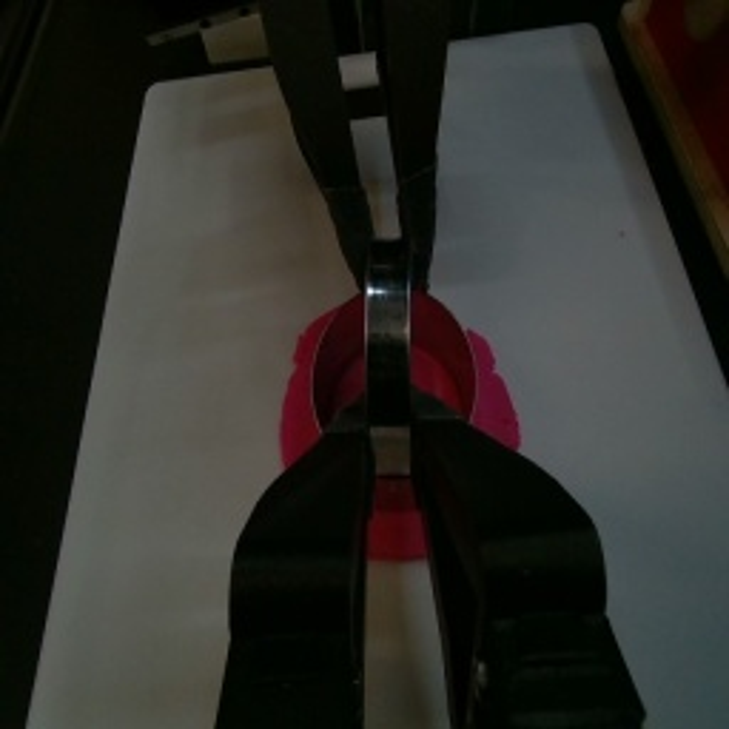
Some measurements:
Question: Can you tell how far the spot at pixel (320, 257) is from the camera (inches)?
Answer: About 8.9 in.

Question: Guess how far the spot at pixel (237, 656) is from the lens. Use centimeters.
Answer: Roughly 6.9 cm from the viewpoint.

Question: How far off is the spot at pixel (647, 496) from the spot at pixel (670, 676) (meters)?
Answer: About 0.046 m, straight-line.

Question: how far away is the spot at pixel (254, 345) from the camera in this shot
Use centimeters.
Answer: About 21.1 cm from the camera.

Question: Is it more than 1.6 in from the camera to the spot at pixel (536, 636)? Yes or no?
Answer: yes

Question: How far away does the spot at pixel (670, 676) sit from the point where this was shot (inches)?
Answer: Maybe 5.8 in.

